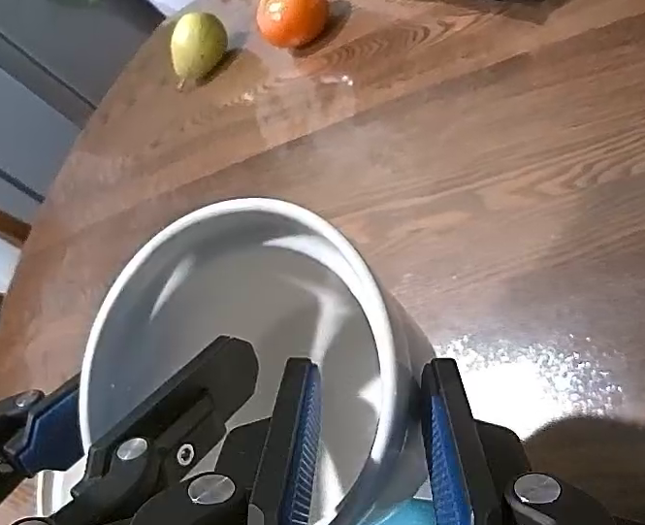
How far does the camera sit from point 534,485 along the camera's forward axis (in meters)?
0.080

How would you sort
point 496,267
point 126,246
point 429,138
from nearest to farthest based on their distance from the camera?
point 496,267
point 429,138
point 126,246

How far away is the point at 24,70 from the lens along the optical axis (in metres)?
1.214

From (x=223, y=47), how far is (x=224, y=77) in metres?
0.031

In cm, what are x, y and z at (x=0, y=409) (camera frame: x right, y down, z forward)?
(-8.8, 4.1, 14.3)

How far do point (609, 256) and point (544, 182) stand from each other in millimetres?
55

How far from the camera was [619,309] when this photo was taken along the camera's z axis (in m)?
0.224

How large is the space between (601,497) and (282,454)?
0.165 meters

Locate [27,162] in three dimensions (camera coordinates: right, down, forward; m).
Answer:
(-0.808, -0.258, 1.473)

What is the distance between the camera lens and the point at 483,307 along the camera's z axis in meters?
0.267

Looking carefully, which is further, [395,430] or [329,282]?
[329,282]

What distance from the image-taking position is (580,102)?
0.918ft

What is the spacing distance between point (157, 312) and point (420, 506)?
0.425ft

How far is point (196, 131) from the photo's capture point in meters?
0.522

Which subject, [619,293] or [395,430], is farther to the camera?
[619,293]

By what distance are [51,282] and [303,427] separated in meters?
0.558

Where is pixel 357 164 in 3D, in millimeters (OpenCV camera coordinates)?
(21, -60, 365)

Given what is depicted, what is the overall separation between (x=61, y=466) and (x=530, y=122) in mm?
269

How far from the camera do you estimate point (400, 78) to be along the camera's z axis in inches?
14.89

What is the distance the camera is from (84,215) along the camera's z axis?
0.598 m

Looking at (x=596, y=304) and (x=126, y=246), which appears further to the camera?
(x=126, y=246)

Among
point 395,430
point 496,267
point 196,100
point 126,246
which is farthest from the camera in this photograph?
point 196,100

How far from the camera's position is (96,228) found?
56.4 cm
